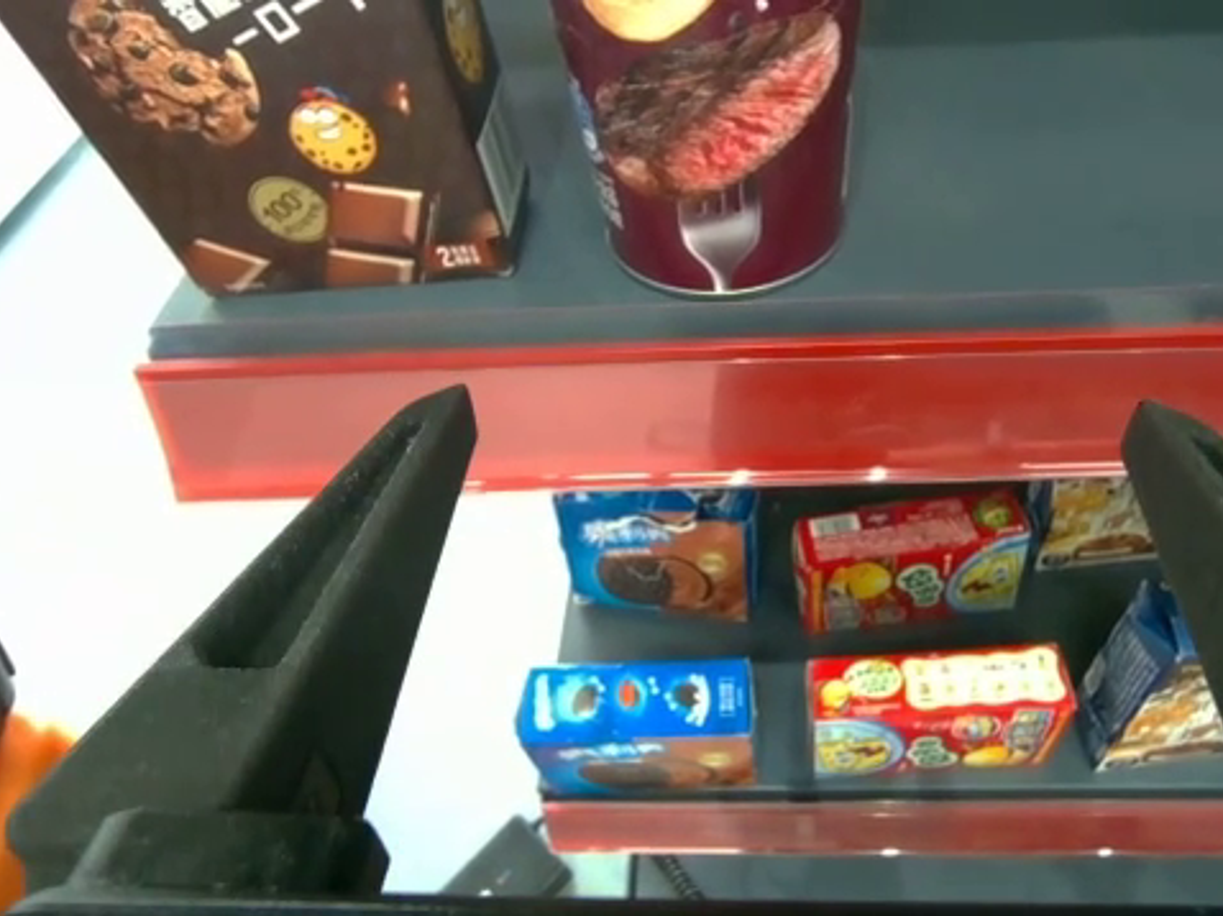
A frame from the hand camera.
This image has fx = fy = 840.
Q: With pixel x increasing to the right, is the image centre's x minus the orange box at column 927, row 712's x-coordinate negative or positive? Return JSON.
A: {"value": "negative"}
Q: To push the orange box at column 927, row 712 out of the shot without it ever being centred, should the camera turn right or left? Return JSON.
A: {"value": "left"}
